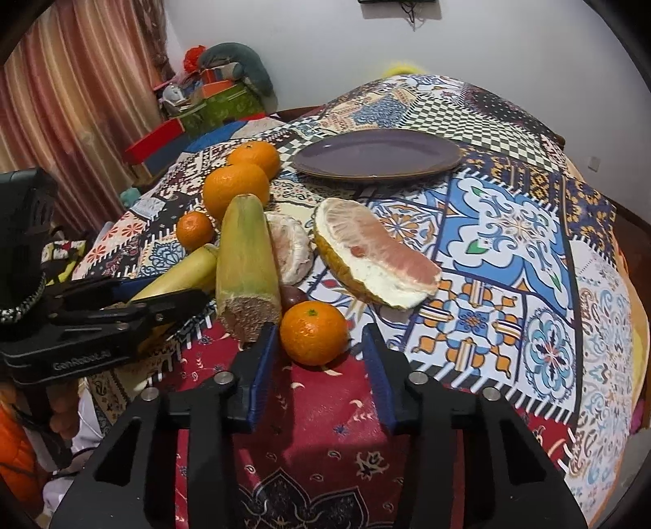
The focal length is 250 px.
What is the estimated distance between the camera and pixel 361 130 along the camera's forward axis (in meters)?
0.32

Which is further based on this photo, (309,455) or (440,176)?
(440,176)

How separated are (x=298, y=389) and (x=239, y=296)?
0.173 ft

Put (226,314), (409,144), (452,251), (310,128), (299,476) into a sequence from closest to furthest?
1. (299,476)
2. (226,314)
3. (452,251)
4. (409,144)
5. (310,128)

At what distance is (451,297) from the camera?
0.13m

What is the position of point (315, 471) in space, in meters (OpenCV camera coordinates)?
(-0.001, 0.084, 0.081)

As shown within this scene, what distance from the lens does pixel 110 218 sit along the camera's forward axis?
1295mm

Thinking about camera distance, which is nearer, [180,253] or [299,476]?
[299,476]

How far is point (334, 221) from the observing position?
17.2cm

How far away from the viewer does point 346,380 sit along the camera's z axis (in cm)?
11.2

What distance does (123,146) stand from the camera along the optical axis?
1.20 metres

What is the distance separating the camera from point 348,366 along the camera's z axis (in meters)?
0.12

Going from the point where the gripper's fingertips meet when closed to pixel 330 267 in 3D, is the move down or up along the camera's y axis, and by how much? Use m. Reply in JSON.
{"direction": "up", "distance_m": 0.038}

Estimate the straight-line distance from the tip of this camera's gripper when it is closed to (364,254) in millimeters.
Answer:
54

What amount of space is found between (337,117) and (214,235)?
33.9 centimetres

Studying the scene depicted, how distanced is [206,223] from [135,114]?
1.77m

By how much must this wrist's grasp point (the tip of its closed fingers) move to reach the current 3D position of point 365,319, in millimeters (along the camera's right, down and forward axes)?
(25, -10, 6)

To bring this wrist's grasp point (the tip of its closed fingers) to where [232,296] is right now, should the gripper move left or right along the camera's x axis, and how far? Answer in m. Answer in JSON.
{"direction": "left", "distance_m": 0.041}

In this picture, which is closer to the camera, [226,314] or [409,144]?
[226,314]

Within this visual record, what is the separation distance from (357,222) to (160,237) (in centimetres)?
20.5

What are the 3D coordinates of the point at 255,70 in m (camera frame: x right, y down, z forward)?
(-0.394, -1.269, 1.195)

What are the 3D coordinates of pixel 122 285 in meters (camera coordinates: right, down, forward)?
(-0.145, 0.012, 0.146)

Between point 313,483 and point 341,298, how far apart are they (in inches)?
4.05

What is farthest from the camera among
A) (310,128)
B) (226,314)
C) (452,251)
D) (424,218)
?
(310,128)

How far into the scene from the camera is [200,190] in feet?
0.94

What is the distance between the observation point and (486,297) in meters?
0.12
